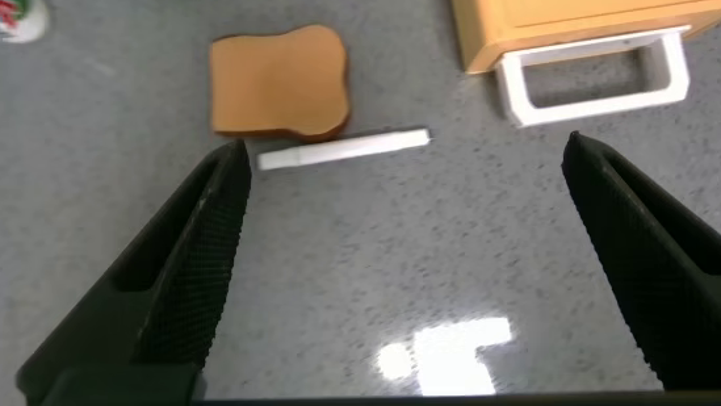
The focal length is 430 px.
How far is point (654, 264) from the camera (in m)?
0.08
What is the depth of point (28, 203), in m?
0.36
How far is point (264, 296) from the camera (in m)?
0.35
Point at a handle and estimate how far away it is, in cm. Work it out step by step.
Location: (659, 42)
Edges: (500, 92), (685, 63)
Apparent span = sqrt((685 - 500)**2 + (92 - 63)**2) = 187 px
True span ~ 15.0 cm
Distance = focal length * true span / apparent span = 430 * 15.0 / 187 = 34.5 cm
